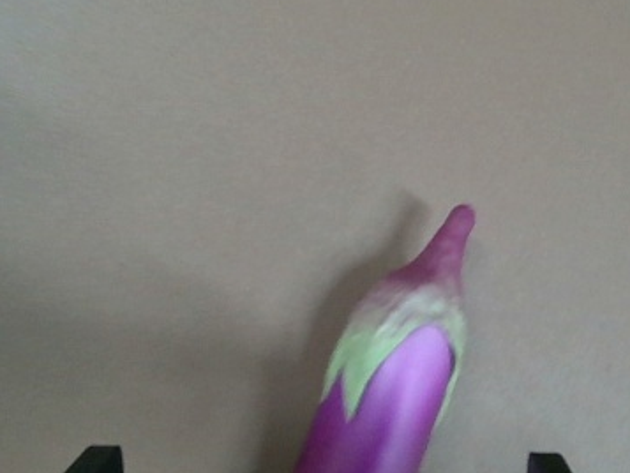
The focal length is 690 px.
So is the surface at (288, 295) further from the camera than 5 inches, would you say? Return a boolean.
true
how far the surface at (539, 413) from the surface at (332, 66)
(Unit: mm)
140 millimetres
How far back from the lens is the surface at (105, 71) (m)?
0.215 metres
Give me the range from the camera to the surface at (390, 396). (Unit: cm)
19.2 centimetres
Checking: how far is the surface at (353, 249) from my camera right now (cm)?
22.6 centimetres
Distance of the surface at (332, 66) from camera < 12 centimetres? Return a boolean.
false
